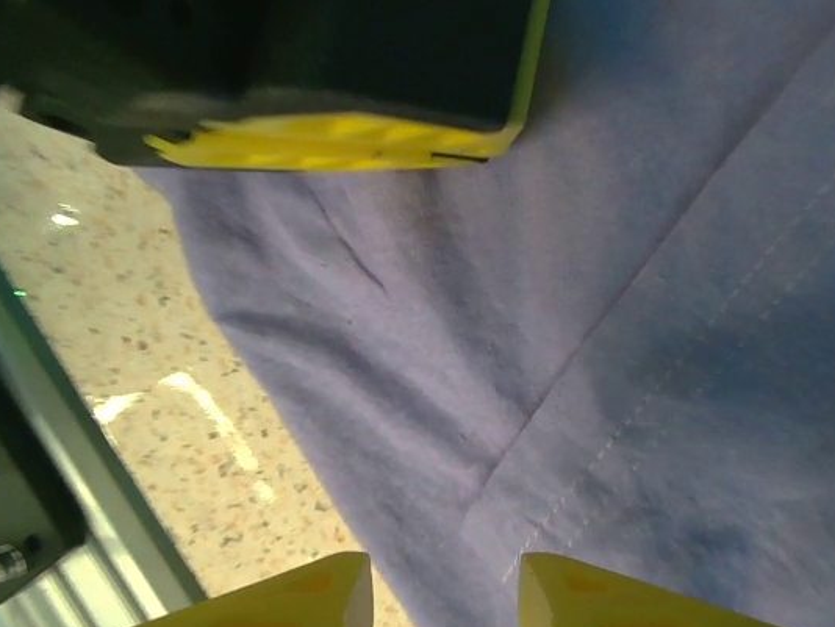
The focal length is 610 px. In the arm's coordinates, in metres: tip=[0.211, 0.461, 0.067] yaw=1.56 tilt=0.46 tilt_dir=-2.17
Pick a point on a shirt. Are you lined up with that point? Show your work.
Shirt: pixel (684, 285)
Spot straight below the gripper: (530, 460)
Offset right in the image ≈ 0.030 m
Offset up in the image ≈ 0.041 m
Image right, in the arm's axes = (cos(yaw), sin(yaw)) = (cos(1.56), sin(1.56)) = (0.011, 1.000)
Image up, in the arm's axes = (-sin(yaw), cos(yaw)) = (-1.000, 0.011)
Move = offset right × image right + offset up × image up = 0.030 × (0.011, 1.000) + 0.041 × (-1.000, 0.011) = (-0.041, 0.030) m
Goal = tip + move = (0.211, 0.461) + (-0.041, 0.030) = (0.170, 0.491) m
Distance to move = √((-0.041)² + 0.030²) = 0.051 m
Lined up (within 0.02 m)? 0.051 ≥ 0.02, so no
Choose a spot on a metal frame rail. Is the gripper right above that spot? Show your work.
Metal frame rail: pixel (82, 438)
Spot straight below the gripper: (530, 460)
Offset right in the image ≈ -0.155 m
Offset up in the image ≈ -0.016 m, after correcting for the viewing angle (in raw pixels, the point is above the landing spot)
Image right, in the arm's axes = (cos(yaw), sin(yaw)) = (cos(1.56), sin(1.56)) = (0.011, 1.000)
Image up, in the arm's axes = (-sin(yaw), cos(yaw)) = (-1.000, 0.011)
Move = offset right × image right + offset up × image up = -0.155 × (0.011, 1.000) + (-0.016) × (-1.000, 0.011) = (0.014, -0.155) m
Goal = tip + move = (0.211, 0.461) + (0.014, -0.155) = (0.225, 0.306) m
Distance to move = √(0.014² + (-0.155)²) = 0.156 m
Lined up (within 0.02 m)? 0.156 ≥ 0.02, so no
